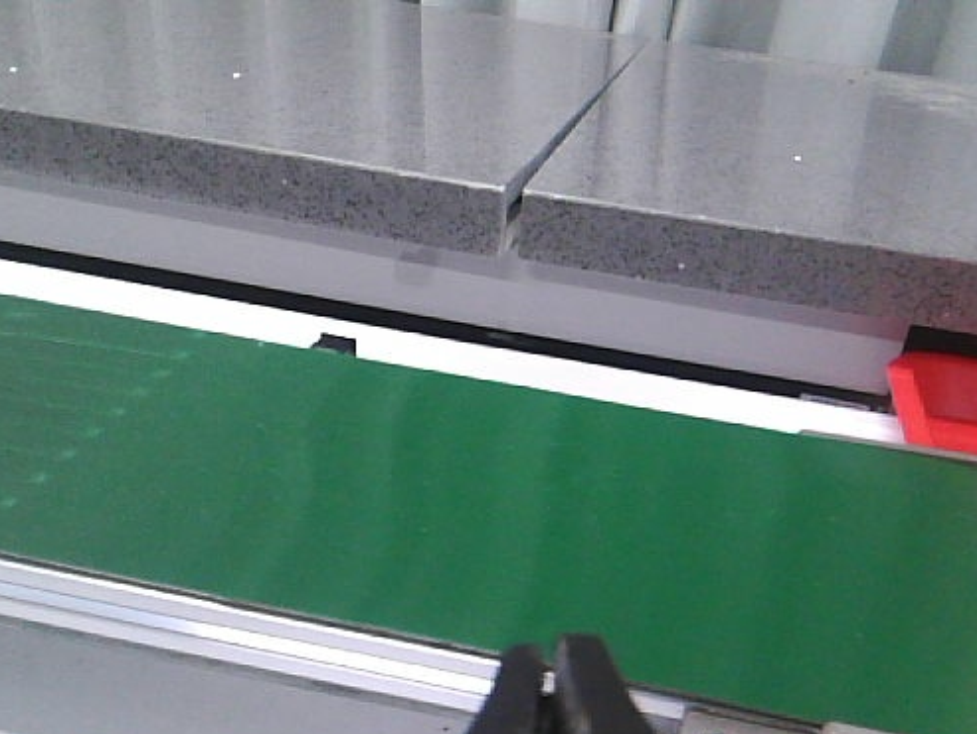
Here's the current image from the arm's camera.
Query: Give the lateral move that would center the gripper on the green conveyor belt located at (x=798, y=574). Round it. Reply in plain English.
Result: The side-to-side move that centers the gripper on the green conveyor belt located at (x=798, y=574) is 7 cm to the right.
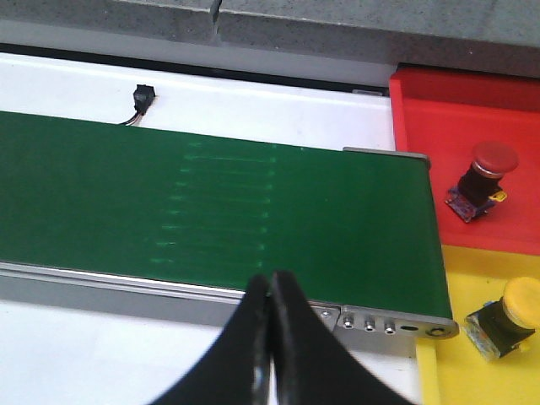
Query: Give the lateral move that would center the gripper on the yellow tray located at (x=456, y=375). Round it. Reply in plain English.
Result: The side-to-side move that centers the gripper on the yellow tray located at (x=456, y=375) is 14 cm to the right.
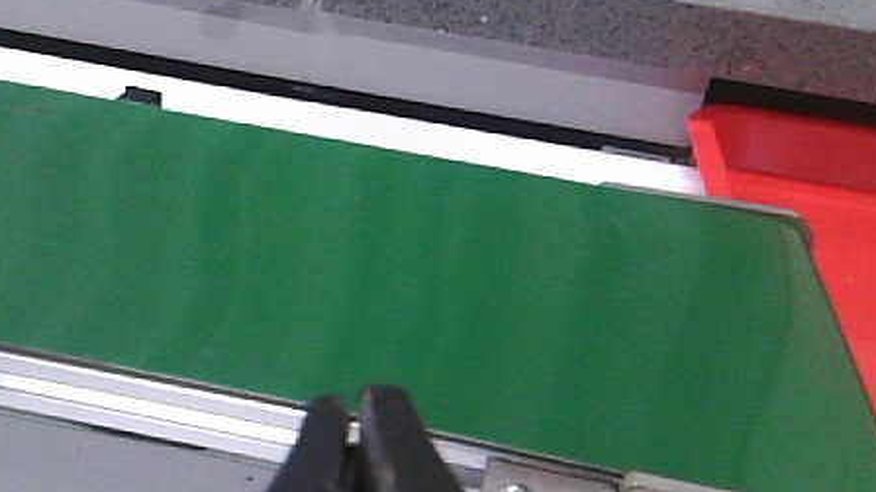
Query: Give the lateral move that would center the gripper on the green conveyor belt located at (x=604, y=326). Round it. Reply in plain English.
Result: The side-to-side move that centers the gripper on the green conveyor belt located at (x=604, y=326) is 7 cm to the right.
